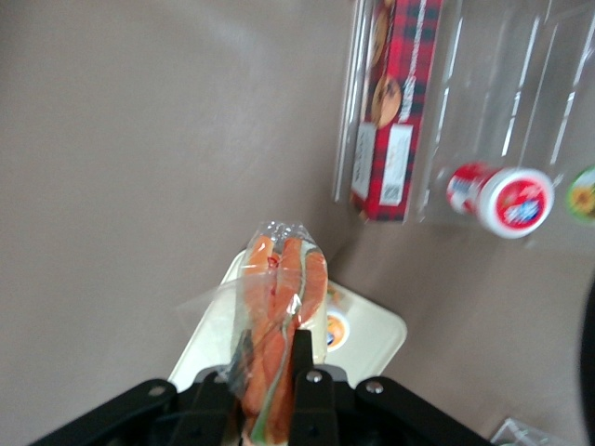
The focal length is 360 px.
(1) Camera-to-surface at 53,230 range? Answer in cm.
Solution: approx. 45.5 cm
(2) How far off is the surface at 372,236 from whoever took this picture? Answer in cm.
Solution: approx. 47.2 cm
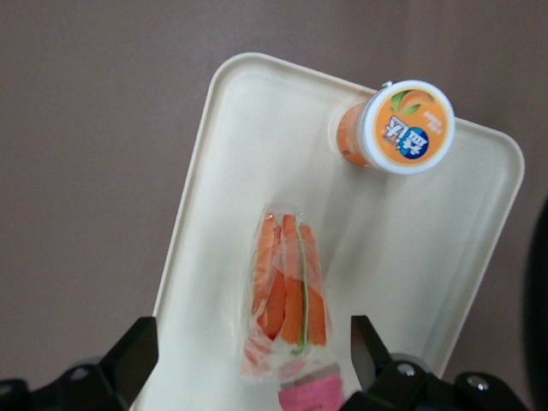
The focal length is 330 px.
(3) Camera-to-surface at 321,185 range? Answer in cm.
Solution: approx. 27.5 cm
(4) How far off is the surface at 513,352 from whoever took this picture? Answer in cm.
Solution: approx. 31.1 cm
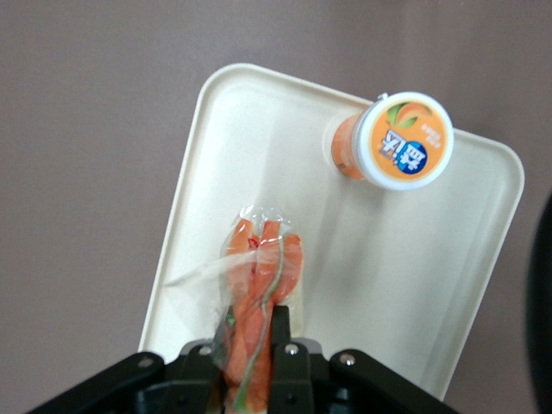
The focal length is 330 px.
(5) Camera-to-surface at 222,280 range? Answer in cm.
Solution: approx. 17.0 cm
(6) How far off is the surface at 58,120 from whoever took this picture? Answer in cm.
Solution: approx. 24.8 cm
